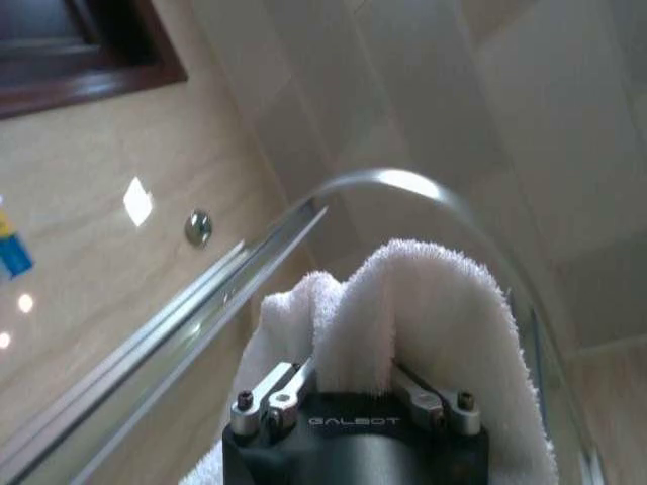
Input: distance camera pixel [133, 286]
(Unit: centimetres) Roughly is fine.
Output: Estimated at 95 cm.
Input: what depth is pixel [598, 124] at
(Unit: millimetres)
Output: Maybe 954 mm.
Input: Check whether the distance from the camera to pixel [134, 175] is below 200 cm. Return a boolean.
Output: True
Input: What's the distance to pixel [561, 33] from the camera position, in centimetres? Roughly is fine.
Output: It's roughly 92 cm from the lens.
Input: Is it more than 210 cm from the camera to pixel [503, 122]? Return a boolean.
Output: False
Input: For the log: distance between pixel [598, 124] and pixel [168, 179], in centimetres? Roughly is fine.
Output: Just about 135 cm.
